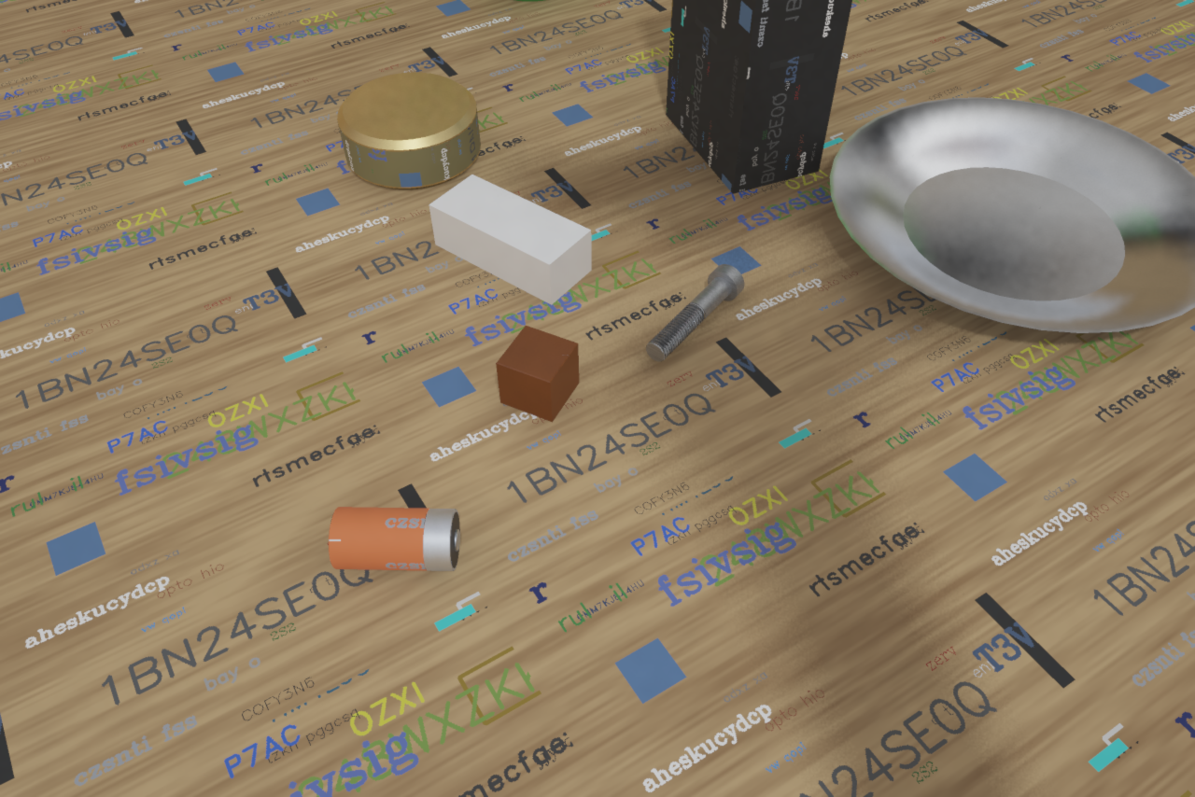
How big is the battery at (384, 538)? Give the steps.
True size ≈ 5.3 cm
Endpoints: (329, 537), (459, 540)
Apparent size = √((459 − 329)² + (540 − 537)²) = 130 px
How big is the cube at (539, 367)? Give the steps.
True size ≈ 3.9 cm
Endpoints: (523, 411), (552, 334)
Apparent size = √((552 − 523)² + (411 − 334)²) = 82 px
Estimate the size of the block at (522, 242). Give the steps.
True size ≈ 9.3 cm
Endpoints: (438, 198), (585, 275)
Apparent size = √((585 − 438)² + (275 − 198)²) = 166 px
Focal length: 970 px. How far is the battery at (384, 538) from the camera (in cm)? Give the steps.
Depth = focal length × true size / apparent size = 970 × 5.3 / 130 = 39.5 cm
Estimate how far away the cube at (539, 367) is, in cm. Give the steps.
Depth = focal length × true size / apparent size = 970 × 3.9 / 82 = 46.1 cm
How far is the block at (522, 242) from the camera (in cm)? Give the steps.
Depth = focal length × true size / apparent size = 970 × 9.3 / 166 = 54.3 cm
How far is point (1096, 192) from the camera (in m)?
0.58
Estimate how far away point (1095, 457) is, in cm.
45.1
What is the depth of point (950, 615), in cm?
39.7
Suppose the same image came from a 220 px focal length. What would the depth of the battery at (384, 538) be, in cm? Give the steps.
Depth = focal length × true size / apparent size = 220 × 5.3 / 130 = 9.0 cm
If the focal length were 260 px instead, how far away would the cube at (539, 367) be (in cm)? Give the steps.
Depth = focal length × true size / apparent size = 260 × 3.9 / 82 = 12.4 cm
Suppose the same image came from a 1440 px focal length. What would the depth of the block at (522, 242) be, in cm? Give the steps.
Depth = focal length × true size / apparent size = 1440 × 9.3 / 166 = 80.7 cm
